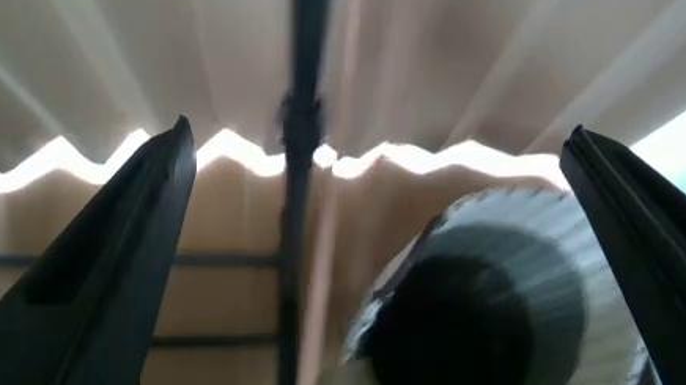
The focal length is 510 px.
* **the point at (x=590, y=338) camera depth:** 74.8 centimeters
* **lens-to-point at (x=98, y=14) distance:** 63.4 centimeters
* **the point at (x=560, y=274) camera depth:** 83.2 centimeters
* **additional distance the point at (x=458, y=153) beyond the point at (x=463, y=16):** 37.6 centimeters
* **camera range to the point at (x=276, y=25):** 70.7 centimeters
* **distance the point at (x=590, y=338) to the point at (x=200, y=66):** 70.4 centimeters
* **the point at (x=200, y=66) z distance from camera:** 76.8 centimeters
